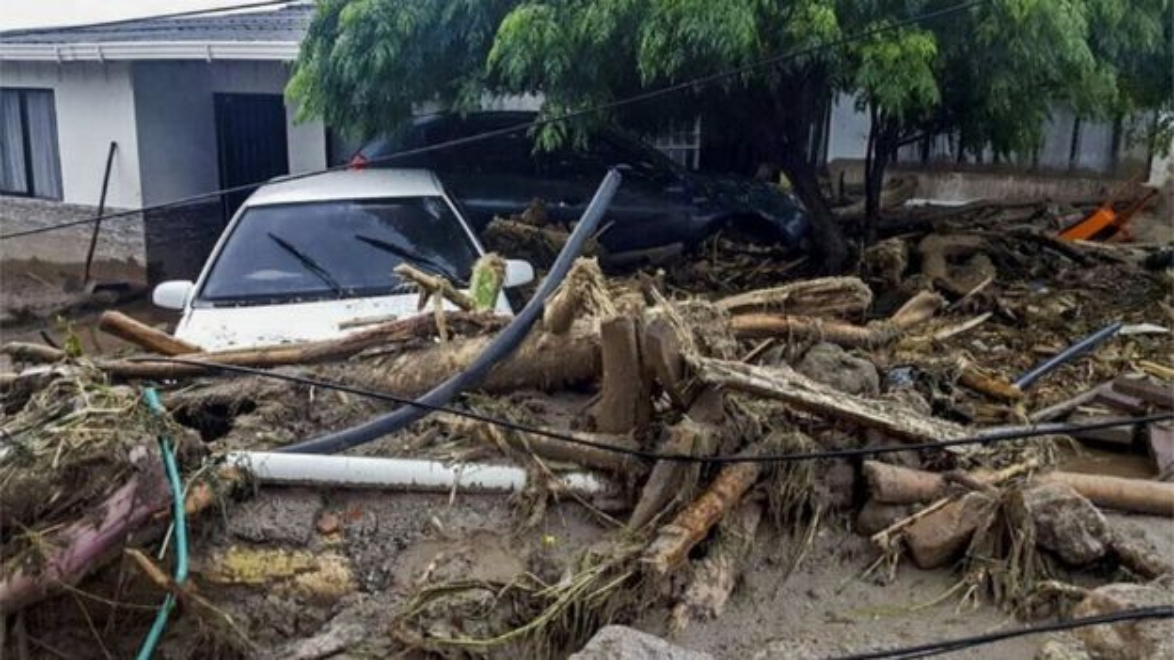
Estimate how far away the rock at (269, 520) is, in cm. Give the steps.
Endpoints: (228, 513), (319, 517)
Real span ≈ 35.2 cm
Span in pixels = √((319 − 228)² + (517 − 513)²) = 91 px
Focal length ≈ 980 px
Depth = focal length × real span / span in pixels = 980 × 35.2 / 91 = 379.1 cm
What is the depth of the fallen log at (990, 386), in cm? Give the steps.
Endpoints: (959, 373), (1021, 398)
Real span ≈ 37.4 cm
Span in pixels = √((1021 − 959)² + (398 − 373)²) = 67 px
Depth = focal length × real span / span in pixels = 980 × 37.4 / 67 = 547.0 cm
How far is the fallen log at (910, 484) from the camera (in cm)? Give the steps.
Endpoints: (862, 471), (947, 489)
Real span ≈ 36.3 cm
Span in pixels = √((947 − 862)² + (489 − 471)²) = 87 px
Depth = focal length × real span / span in pixels = 980 × 36.3 / 87 = 408.9 cm
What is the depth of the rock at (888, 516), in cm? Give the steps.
Endpoints: (858, 532), (912, 505)
Real span ≈ 25.3 cm
Span in pixels = √((912 − 858)² + (532 − 505)²) = 60 px
Depth = focal length × real span / span in pixels = 980 × 25.3 / 60 = 413.2 cm
